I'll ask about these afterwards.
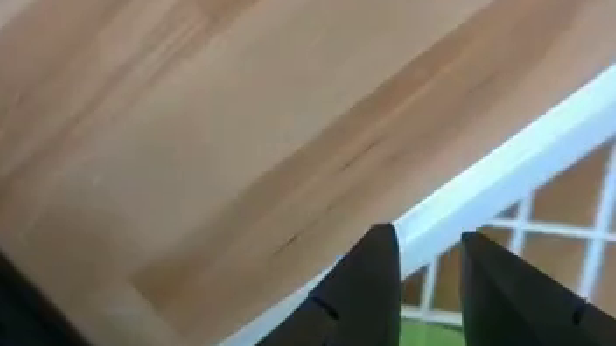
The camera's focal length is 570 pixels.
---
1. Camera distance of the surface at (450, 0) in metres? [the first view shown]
0.165
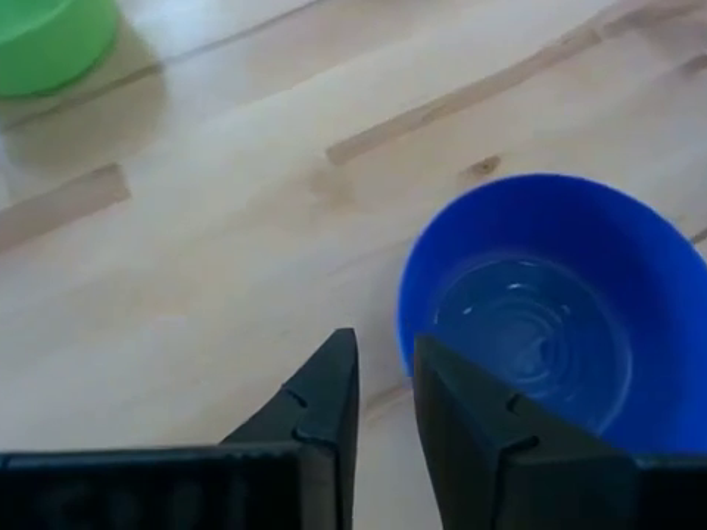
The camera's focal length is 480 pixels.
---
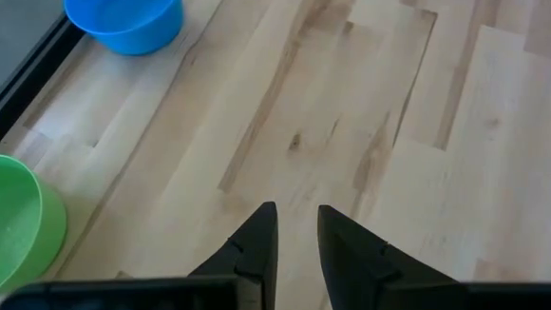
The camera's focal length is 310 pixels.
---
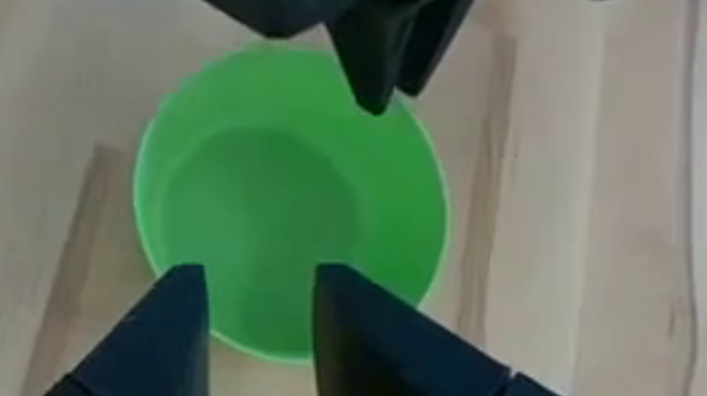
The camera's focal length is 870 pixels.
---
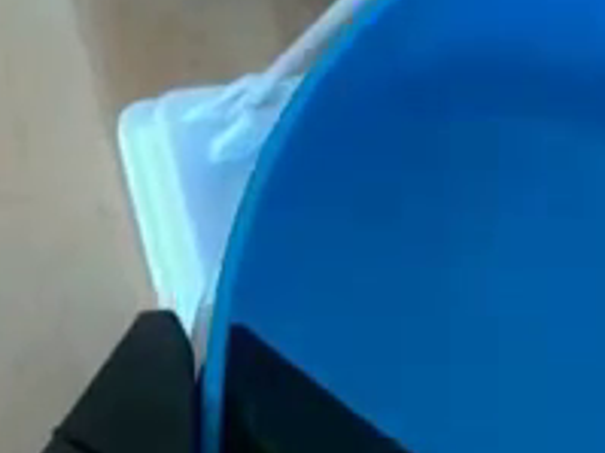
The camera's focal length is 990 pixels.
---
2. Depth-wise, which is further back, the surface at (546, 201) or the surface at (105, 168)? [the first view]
surface at (105, 168)
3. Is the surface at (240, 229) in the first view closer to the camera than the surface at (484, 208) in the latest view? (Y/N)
N
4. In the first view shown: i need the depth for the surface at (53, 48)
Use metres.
0.191
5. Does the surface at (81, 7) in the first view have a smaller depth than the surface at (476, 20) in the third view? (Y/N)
Y
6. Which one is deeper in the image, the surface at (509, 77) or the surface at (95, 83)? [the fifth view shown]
surface at (95, 83)
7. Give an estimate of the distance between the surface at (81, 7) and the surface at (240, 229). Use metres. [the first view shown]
0.087
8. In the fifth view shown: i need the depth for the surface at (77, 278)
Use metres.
0.177
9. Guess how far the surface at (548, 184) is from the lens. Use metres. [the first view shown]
0.166
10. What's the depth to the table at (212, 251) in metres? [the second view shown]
0.223
